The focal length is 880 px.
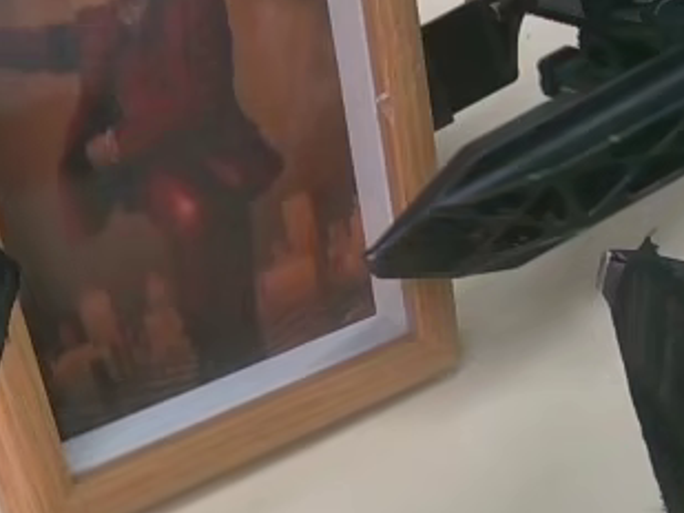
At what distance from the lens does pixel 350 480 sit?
0.216m

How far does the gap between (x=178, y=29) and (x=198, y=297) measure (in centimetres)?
5.9

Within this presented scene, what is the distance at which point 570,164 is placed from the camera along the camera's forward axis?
17.4 cm

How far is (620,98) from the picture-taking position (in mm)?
178

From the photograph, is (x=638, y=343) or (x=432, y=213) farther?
(x=432, y=213)

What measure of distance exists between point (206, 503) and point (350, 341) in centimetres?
5.2

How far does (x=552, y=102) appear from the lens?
18.6 centimetres

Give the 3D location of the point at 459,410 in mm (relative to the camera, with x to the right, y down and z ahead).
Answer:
(30, 39, 233)

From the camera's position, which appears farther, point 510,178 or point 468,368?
point 468,368

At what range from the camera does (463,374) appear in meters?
0.242

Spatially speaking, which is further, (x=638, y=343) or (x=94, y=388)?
(x=94, y=388)

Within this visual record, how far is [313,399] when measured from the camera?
0.210 metres

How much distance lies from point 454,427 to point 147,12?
12.9cm

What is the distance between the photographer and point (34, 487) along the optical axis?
0.581ft

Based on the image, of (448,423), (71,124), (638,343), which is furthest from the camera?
(448,423)

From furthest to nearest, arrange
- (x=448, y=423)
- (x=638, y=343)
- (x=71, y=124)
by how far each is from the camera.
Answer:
1. (x=448, y=423)
2. (x=71, y=124)
3. (x=638, y=343)

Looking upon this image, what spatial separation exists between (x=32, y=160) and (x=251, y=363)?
73mm

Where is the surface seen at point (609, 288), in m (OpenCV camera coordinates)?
(0.031, 0.004, 0.107)

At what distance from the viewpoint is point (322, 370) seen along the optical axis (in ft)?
0.694

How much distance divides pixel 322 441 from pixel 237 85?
0.094 metres

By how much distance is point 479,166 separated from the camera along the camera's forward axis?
0.175 metres

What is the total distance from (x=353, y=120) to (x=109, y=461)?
9.3 cm

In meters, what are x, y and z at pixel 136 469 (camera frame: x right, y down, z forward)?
(-0.045, 0.047, 0.190)
